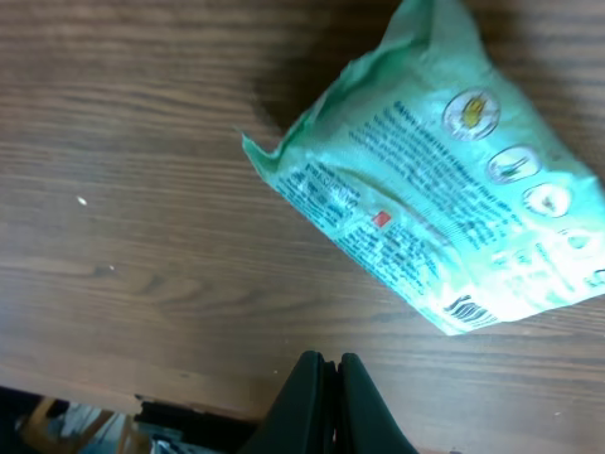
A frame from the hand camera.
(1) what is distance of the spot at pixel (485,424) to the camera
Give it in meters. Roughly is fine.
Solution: Around 0.26 m.
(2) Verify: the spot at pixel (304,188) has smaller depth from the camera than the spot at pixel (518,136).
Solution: No.
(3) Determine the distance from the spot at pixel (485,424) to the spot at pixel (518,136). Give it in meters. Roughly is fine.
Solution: Around 0.23 m.
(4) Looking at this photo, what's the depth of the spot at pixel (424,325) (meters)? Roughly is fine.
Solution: Around 0.20 m.
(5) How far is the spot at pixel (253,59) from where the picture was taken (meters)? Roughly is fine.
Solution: Around 0.13 m.
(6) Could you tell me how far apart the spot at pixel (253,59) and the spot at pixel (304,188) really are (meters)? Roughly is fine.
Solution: Around 0.04 m.
